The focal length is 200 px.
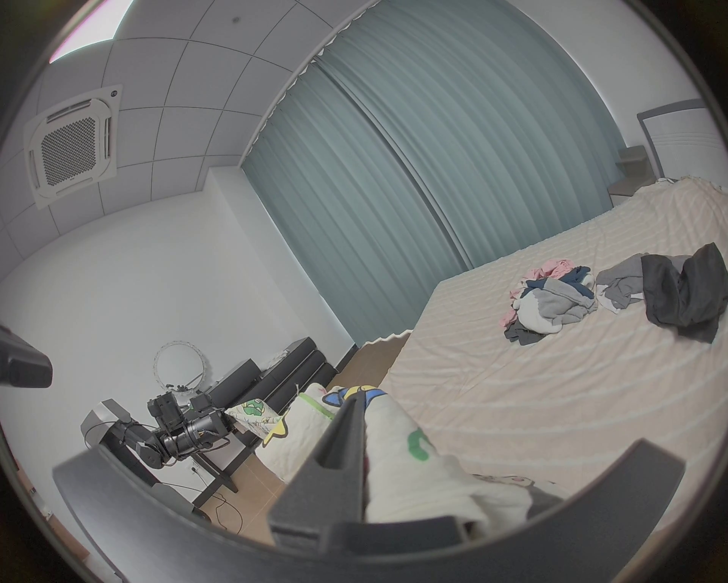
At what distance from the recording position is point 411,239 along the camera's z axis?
162.6cm

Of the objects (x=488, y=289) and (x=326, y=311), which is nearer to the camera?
(x=488, y=289)

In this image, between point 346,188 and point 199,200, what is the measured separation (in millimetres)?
1971

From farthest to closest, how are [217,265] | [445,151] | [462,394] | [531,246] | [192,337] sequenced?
[217,265] > [192,337] > [445,151] > [531,246] > [462,394]

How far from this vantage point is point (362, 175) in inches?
61.08

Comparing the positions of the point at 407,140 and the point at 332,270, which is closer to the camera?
the point at 407,140

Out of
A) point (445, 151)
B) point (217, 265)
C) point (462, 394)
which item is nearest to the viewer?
point (462, 394)

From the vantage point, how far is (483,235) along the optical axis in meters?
1.330

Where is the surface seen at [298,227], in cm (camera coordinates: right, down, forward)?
(-73.4, -72.3, 209.0)

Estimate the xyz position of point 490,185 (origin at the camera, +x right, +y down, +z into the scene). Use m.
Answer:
(0.915, -0.758, 1.155)

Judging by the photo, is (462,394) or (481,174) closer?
(462,394)

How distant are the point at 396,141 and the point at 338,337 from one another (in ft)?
6.899

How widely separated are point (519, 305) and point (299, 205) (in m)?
2.107

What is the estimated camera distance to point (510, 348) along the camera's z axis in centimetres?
53.7

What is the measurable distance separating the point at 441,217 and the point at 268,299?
6.425ft

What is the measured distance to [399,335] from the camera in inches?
84.39

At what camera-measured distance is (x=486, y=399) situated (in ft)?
1.439

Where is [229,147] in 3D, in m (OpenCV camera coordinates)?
(-1.589, -1.696, 1.706)

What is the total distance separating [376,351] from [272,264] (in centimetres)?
150.9

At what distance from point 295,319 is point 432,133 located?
2124 millimetres

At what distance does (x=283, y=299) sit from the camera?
6.569ft

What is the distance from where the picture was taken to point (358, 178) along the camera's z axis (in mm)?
1577

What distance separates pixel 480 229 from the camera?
132.5 cm
